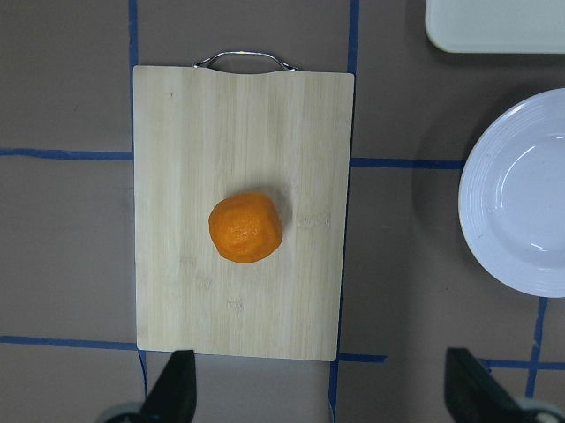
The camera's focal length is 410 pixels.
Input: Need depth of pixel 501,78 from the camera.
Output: Approximately 445 mm.
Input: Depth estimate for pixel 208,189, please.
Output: 471 mm from the camera.
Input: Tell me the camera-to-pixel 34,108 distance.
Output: It's 473 mm away.
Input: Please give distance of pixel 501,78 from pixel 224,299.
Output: roughly 399 mm
